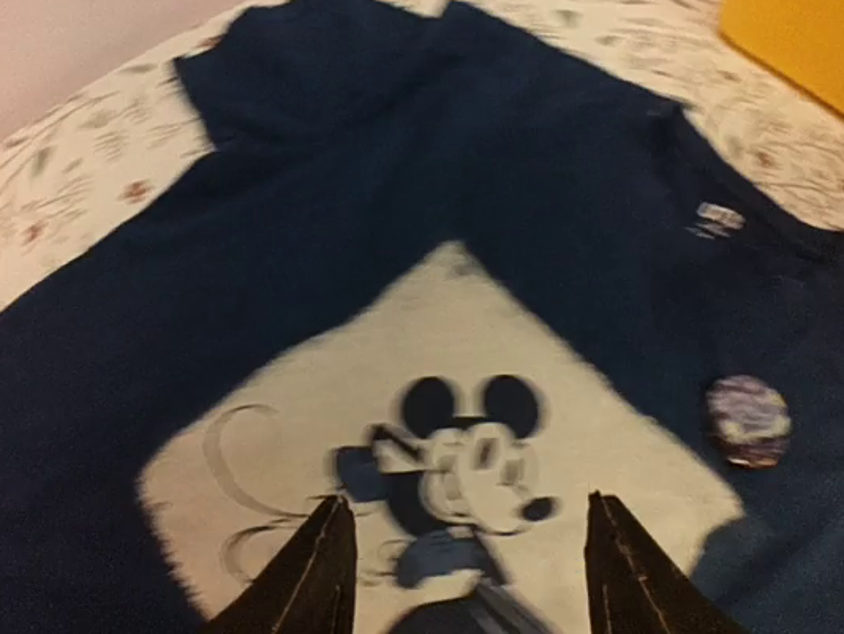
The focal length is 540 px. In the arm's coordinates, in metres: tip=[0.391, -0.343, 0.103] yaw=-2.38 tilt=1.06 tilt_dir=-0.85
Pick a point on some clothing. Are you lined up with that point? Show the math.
Clothing: at (448, 239)
Where the gripper would land if lowered vertically: (451, 548)
Error right in the picture ~ -0.004 m
Error up in the picture ~ 0.138 m
Picture right, in the arm's axes = (cos(yaw), sin(yaw)) = (cos(-2.38), sin(-2.38)) = (-0.724, -0.690)
Picture up, in the arm's axes = (-sin(yaw), cos(yaw)) = (0.690, -0.724)
Move = error right * picture right + error up * picture up = -0.004 * (-0.724, -0.690) + 0.138 * (0.690, -0.724) = (0.098, -0.097) m
Target = tip + move = (0.391, -0.343) + (0.098, -0.097) = (0.489, -0.440) m
Distance to move = sqrt(0.098**2 + (-0.097)**2) = 0.138 m
Lined up (within 0.02 m)? 0.138 >= 0.02, so no
